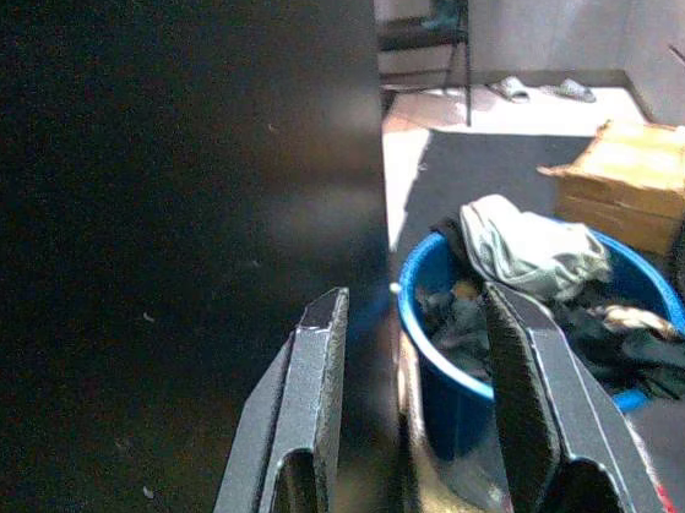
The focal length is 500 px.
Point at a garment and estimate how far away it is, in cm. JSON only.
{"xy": [527, 247], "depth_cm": 59.7}
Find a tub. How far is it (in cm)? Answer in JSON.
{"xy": [442, 363], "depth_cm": 49.2}
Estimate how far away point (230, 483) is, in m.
0.065
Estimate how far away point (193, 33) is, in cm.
14.9
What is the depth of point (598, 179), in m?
1.235
